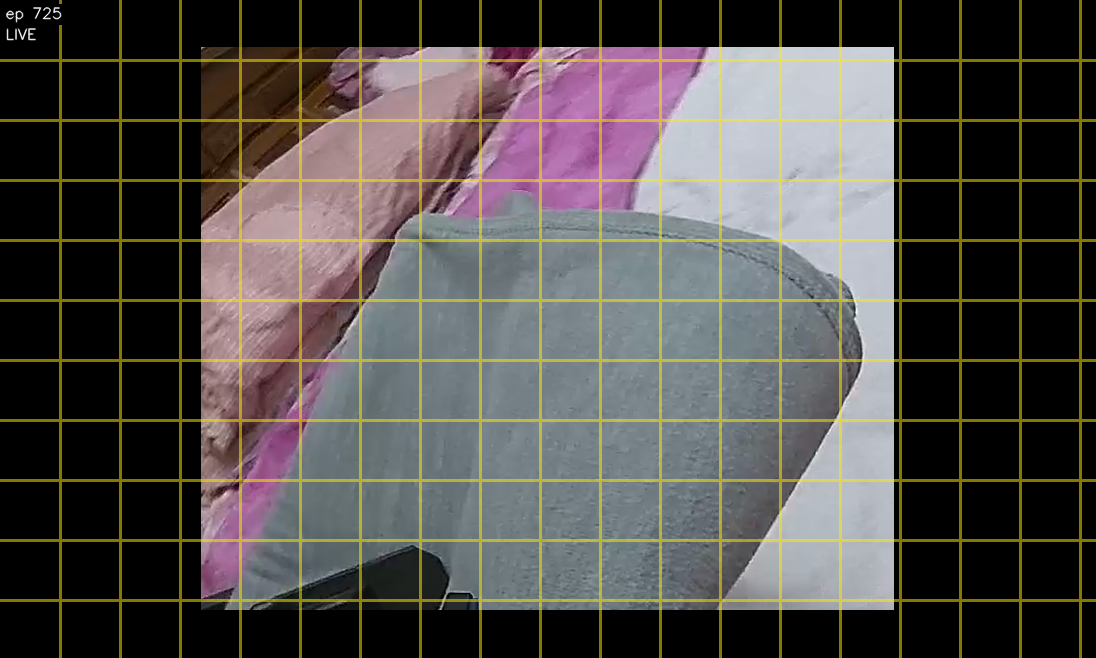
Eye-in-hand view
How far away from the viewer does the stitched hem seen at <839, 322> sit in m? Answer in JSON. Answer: {"answer_m": 0.100}
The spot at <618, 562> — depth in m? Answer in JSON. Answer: {"answer_m": 0.091}
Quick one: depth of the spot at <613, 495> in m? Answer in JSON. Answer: {"answer_m": 0.098}
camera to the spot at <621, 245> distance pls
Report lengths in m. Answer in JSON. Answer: {"answer_m": 0.126}
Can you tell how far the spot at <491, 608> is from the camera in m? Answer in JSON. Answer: {"answer_m": 0.099}
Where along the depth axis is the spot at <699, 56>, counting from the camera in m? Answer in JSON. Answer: {"answer_m": 0.753}
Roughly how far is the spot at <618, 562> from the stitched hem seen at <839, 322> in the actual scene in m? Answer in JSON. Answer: {"answer_m": 0.056}
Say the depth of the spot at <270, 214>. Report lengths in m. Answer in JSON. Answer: {"answer_m": 0.922}
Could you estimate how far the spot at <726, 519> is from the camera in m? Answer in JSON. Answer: {"answer_m": 0.091}
